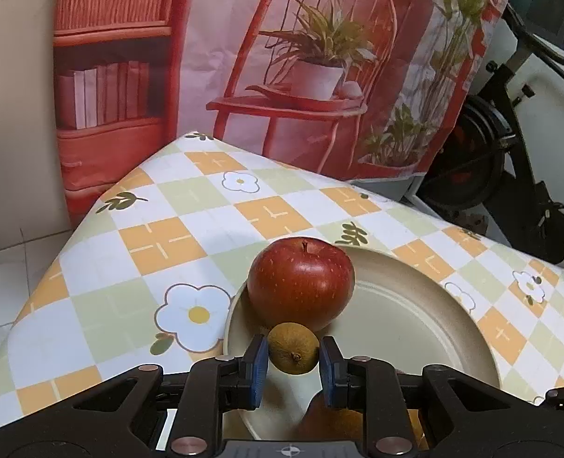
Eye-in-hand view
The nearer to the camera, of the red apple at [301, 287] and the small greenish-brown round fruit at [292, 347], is the small greenish-brown round fruit.
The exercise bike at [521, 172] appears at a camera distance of 42 inches.
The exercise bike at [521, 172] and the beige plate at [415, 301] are 46 inches apart.
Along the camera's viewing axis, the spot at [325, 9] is 24 inches out.
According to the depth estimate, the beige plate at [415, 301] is 10 inches from the camera.
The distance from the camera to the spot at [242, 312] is 8 inches.
